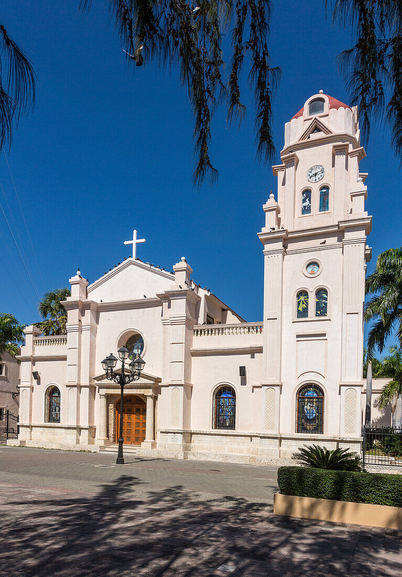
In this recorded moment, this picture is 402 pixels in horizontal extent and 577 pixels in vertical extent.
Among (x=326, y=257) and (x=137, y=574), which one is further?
(x=326, y=257)

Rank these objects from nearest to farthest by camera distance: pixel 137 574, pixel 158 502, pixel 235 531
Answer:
pixel 137 574, pixel 235 531, pixel 158 502

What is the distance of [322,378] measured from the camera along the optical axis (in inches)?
746

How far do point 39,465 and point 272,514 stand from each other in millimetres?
11325

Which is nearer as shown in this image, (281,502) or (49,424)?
(281,502)

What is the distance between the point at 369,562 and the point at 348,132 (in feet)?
57.7

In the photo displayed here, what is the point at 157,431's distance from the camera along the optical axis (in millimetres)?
22125

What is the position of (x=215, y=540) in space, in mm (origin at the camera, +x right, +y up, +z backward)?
(237, -4211, -7836)

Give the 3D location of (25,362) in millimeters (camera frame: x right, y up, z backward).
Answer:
(-10008, -4227, -26656)

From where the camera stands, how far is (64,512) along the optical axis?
9547 mm

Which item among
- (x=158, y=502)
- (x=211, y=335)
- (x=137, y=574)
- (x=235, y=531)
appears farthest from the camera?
(x=211, y=335)

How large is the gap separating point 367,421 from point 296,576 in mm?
21055

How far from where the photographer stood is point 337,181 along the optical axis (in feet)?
66.7

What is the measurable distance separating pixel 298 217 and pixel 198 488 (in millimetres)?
12725

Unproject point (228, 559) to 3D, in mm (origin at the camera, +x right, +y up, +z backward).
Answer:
(407, -3964, -6848)

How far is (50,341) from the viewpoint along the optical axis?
26.2m

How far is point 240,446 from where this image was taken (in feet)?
67.2

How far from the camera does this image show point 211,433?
21172mm

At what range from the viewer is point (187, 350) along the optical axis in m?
22.1

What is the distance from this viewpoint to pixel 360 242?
62.6ft

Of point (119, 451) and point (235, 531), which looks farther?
point (119, 451)

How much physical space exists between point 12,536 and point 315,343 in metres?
14.2

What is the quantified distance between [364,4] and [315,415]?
17.1 m
